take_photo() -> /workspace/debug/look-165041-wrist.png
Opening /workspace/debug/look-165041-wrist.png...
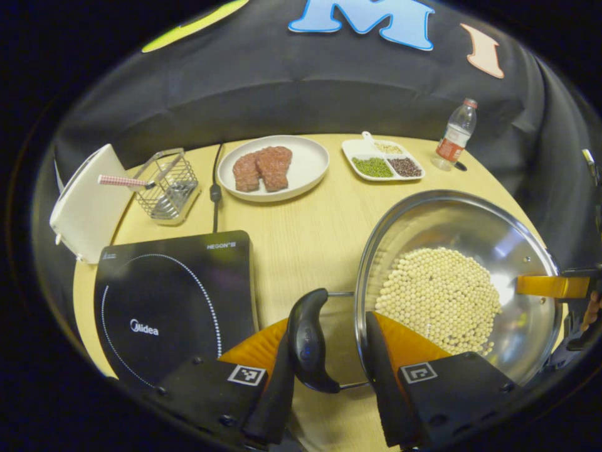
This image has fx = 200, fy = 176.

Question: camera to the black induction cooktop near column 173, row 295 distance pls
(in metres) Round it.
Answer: Approximately 0.18 m.

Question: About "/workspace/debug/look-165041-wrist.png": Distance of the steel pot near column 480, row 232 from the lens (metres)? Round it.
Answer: Roughly 0.18 m.

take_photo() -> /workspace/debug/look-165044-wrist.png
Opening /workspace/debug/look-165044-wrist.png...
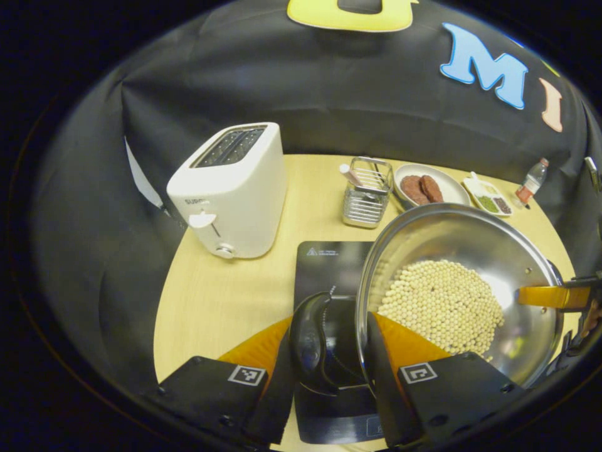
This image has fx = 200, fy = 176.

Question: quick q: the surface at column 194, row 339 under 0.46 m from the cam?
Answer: yes

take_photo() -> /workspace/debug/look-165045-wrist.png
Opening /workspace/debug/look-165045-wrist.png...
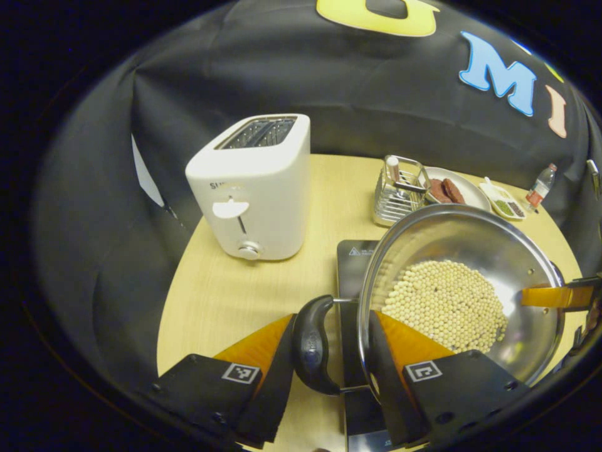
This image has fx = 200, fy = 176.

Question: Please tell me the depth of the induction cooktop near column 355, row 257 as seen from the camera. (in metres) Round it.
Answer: Roughly 0.23 m from the viewpoint.

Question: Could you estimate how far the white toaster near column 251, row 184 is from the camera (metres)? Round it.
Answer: 0.18 m, roughly.

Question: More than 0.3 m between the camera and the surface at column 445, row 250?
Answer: no

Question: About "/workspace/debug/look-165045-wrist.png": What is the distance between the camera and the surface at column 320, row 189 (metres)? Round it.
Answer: Roughly 0.41 m.

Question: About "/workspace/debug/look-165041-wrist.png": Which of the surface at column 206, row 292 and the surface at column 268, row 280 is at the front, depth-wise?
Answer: The surface at column 206, row 292 sits closer.

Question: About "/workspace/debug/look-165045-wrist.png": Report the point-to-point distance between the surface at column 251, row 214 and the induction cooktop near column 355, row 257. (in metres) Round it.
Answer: My estimate is 0.13 m.

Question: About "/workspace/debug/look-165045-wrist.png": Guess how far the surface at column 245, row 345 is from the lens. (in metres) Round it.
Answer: 0.10 m, roughly.

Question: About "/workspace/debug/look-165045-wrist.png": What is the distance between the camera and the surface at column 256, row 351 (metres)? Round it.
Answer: Estimated at 0.09 m.

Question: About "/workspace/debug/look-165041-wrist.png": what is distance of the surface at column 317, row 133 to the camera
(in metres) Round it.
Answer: 0.47 m or so.

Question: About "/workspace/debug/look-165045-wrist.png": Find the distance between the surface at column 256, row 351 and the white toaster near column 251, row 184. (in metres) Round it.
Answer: About 0.15 m apart.

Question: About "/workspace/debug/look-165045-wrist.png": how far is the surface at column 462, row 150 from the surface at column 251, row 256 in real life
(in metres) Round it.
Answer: Looks like 0.64 m.

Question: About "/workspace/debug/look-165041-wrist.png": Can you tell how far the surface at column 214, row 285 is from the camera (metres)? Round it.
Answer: The depth is 0.18 m.

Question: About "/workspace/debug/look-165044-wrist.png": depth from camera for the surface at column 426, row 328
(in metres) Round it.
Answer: It's 0.15 m away.

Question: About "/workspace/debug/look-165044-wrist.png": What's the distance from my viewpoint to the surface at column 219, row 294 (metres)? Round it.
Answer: Its depth is about 0.27 m.

